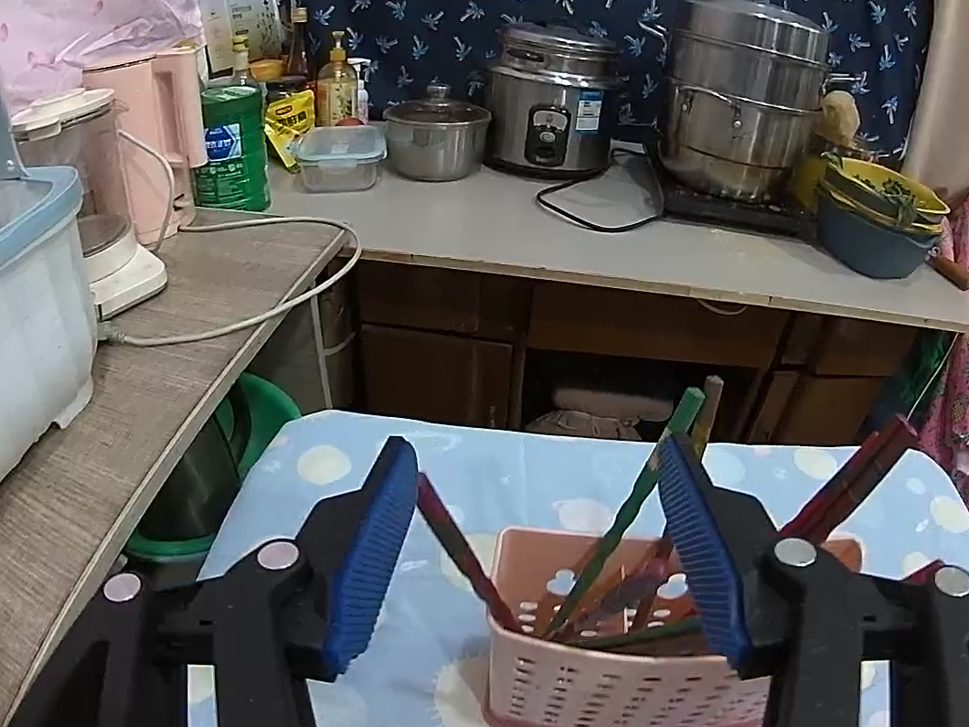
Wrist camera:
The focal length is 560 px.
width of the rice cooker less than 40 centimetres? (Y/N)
Y
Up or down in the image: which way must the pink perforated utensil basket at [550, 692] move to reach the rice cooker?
up
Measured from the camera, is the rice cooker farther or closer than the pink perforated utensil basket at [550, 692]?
farther
